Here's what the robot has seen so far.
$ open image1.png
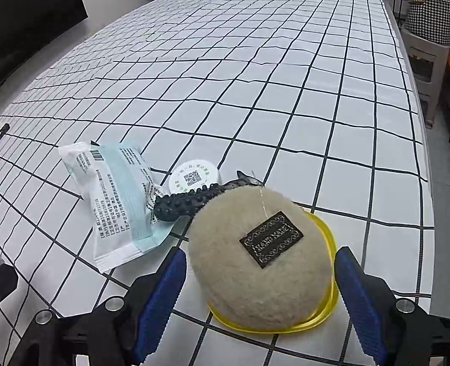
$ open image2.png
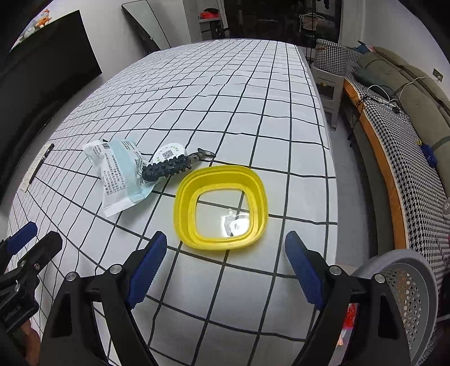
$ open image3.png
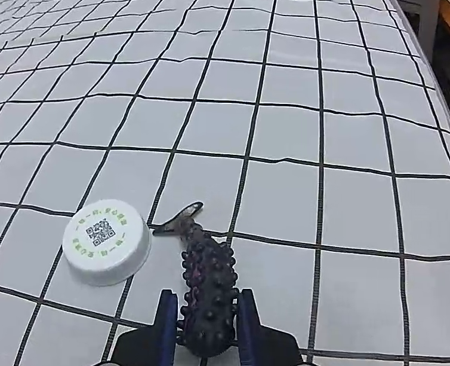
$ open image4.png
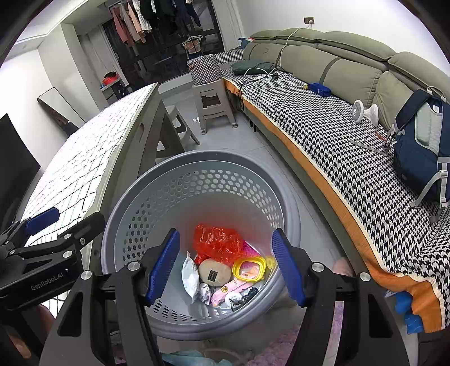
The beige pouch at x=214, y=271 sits 14.0 in from the camera.
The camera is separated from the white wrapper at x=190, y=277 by 13.4 in.
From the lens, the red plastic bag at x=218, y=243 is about 13.6 in away.
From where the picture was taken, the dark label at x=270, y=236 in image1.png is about 4.3 in away.
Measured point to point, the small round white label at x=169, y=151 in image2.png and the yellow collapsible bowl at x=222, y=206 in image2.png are 3.4 in apart.
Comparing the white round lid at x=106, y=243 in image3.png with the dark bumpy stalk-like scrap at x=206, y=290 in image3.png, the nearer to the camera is the dark bumpy stalk-like scrap.
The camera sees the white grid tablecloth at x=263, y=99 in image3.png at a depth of 8.8 in.
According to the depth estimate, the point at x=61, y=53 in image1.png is 48.9 in from the camera.
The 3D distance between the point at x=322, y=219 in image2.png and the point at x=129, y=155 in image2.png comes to 7.6 in.
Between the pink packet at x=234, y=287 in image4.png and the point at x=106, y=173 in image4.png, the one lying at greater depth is the pink packet at x=234, y=287 in image4.png.
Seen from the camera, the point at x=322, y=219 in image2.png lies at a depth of 5.1 in.
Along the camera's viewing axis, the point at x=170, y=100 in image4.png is 107.5 in out.
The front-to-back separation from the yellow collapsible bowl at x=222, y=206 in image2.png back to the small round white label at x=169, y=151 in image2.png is 1.2 in.
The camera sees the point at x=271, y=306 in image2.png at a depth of 4.0 in.
